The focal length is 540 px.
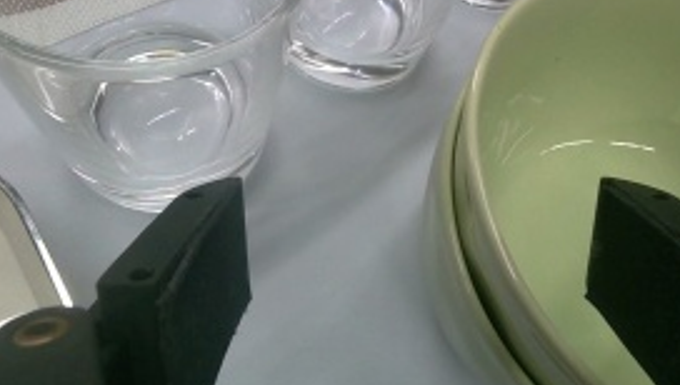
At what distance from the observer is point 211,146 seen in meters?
0.143

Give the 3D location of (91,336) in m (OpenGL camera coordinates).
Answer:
(-0.029, -0.017, -0.066)

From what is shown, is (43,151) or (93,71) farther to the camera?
(43,151)

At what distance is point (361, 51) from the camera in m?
0.194

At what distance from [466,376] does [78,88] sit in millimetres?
134

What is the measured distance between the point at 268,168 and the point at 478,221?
96mm

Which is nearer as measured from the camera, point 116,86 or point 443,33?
point 116,86

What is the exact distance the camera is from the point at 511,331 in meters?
0.104

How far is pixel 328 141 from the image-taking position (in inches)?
7.47

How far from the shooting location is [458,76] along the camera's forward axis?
0.694ft

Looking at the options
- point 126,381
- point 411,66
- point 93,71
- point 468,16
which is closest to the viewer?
point 126,381

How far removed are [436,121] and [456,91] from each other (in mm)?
17

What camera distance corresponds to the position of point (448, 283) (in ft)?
0.404

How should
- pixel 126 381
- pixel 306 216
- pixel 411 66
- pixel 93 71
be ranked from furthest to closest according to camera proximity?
pixel 411 66
pixel 306 216
pixel 93 71
pixel 126 381

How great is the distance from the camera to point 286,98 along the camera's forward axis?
0.193 metres

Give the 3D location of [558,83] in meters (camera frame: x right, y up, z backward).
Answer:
(0.063, 0.031, -0.151)

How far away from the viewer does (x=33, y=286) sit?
0.145 meters

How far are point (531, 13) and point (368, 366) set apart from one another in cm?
10.8

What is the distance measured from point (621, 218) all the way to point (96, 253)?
0.139 m

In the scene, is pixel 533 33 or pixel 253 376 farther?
pixel 253 376

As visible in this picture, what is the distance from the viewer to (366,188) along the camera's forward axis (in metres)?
0.186

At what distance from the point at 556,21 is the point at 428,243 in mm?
65

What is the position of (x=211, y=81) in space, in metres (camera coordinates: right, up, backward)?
(-0.027, 0.023, -0.113)
